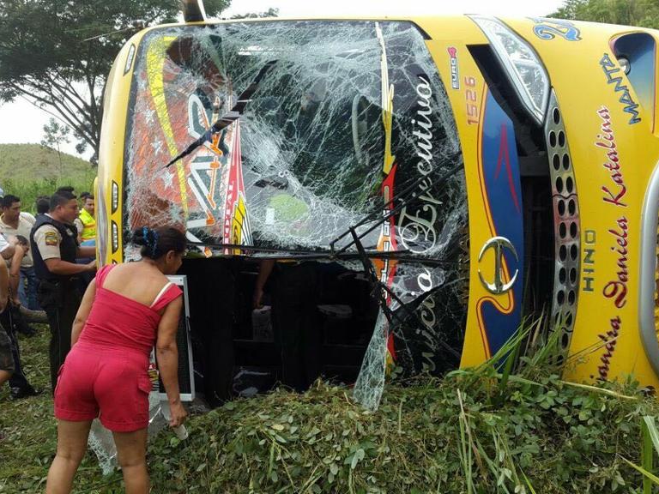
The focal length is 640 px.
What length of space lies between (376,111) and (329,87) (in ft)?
0.98

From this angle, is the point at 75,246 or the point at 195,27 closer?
the point at 195,27

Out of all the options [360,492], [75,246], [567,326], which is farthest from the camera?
[75,246]

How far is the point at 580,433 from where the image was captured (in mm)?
2832

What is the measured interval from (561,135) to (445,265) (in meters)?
0.89

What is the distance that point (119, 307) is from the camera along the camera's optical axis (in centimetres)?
288

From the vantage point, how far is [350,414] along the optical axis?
9.70 feet

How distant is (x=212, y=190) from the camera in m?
3.30

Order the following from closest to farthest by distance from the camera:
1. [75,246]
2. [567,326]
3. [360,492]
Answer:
[360,492], [567,326], [75,246]

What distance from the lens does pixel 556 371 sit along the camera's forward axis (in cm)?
322

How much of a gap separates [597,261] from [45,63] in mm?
19109

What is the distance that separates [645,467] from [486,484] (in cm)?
63

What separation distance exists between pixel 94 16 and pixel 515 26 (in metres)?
16.7

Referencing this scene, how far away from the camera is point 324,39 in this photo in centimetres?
350

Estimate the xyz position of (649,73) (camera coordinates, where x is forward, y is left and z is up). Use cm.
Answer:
(336, -165, 90)

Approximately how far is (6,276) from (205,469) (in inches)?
84.6

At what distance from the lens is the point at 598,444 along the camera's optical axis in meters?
2.81

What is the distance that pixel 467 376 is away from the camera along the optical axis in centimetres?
306

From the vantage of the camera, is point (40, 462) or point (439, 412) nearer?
point (439, 412)

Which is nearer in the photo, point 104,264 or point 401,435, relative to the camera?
point 401,435

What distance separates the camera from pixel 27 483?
137 inches

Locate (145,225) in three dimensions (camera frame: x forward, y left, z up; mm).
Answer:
(3301, 951, 113)

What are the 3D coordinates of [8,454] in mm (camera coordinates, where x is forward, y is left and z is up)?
(3940, 1991, -1289)
